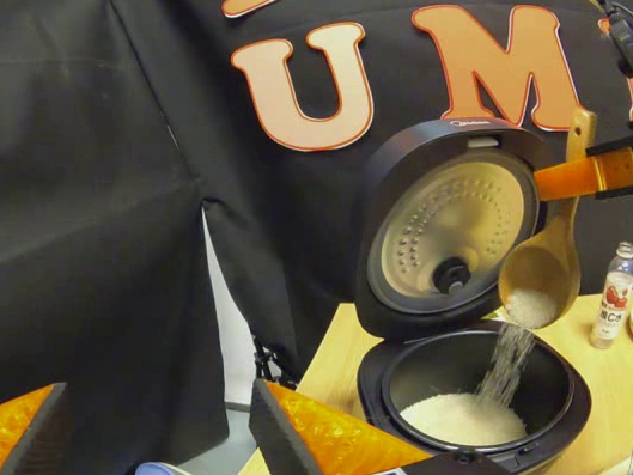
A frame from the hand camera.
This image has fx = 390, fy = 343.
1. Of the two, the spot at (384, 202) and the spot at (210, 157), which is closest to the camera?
The spot at (384, 202)
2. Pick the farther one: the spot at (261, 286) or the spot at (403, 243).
The spot at (261, 286)
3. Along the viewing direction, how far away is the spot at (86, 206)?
Roughly 62.1 cm
